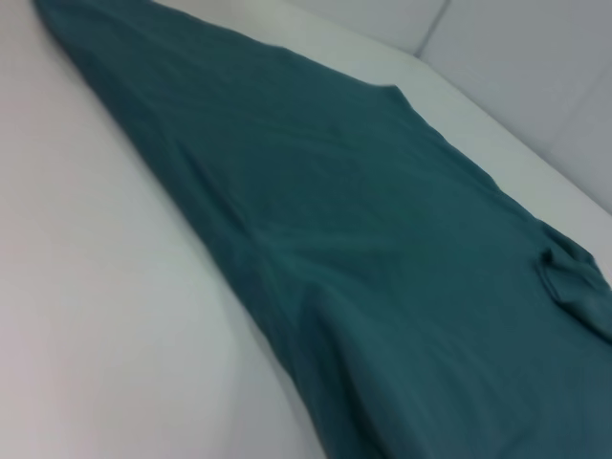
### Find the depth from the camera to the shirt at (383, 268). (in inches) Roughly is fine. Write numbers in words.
Sixteen inches.

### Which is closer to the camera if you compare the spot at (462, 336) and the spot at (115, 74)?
The spot at (462, 336).

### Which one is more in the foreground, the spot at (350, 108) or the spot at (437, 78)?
The spot at (350, 108).

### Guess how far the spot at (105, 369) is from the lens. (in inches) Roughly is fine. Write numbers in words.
Ten inches.

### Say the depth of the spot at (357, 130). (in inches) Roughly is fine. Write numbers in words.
Twenty-six inches.

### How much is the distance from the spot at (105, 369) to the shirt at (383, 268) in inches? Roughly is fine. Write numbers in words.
Nine inches.

